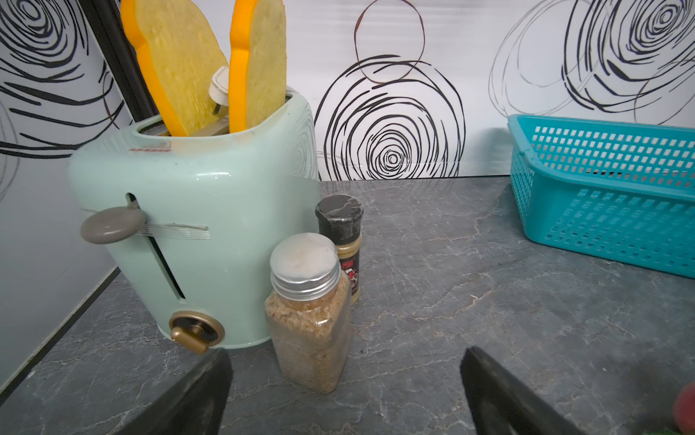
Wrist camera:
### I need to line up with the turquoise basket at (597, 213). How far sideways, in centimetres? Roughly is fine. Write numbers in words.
Right: twenty-eight centimetres

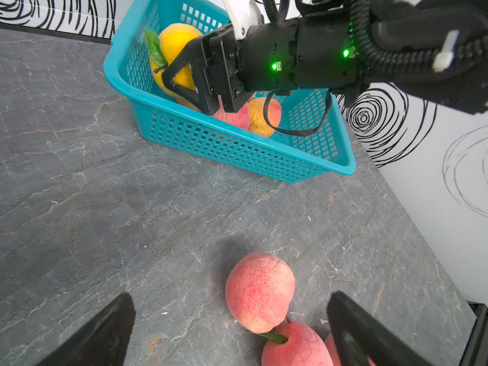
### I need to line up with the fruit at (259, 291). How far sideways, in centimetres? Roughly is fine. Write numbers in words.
Right: three centimetres

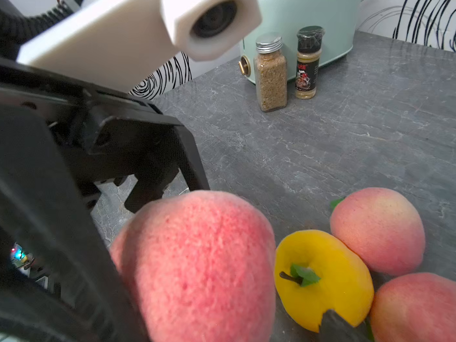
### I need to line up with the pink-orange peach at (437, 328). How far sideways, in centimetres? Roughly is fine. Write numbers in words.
Right: thirteen centimetres

